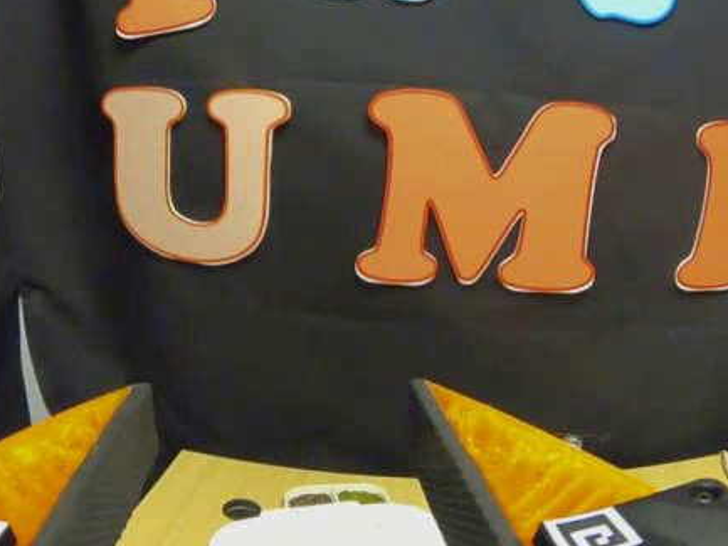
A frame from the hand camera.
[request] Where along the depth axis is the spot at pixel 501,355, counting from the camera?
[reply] 81.0 centimeters
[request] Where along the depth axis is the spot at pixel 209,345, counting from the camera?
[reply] 87.4 centimeters
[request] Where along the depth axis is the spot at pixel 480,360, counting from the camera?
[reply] 81.6 centimeters
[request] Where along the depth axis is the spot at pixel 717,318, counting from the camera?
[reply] 76.3 centimeters
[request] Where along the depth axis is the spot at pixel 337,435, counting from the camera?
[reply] 89.1 centimeters
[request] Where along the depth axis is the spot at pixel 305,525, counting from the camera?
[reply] 49.6 centimeters
